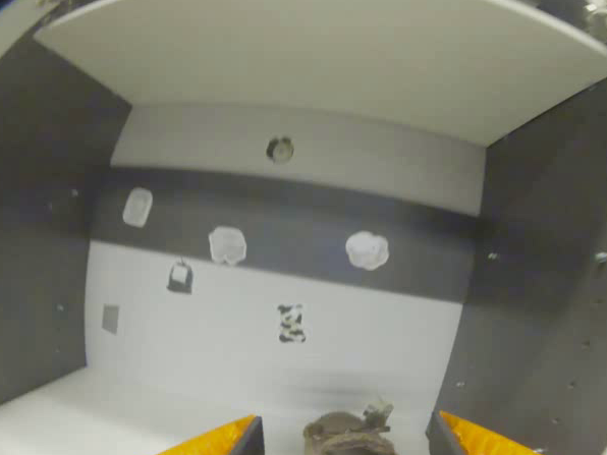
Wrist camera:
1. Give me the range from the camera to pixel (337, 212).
About 0.387 m.
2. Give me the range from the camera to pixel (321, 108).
About 0.404 m.
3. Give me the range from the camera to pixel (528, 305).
About 0.220 m.
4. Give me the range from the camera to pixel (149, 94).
About 0.390 m.
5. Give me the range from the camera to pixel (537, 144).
About 0.256 m.
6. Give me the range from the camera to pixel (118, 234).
About 0.400 m.
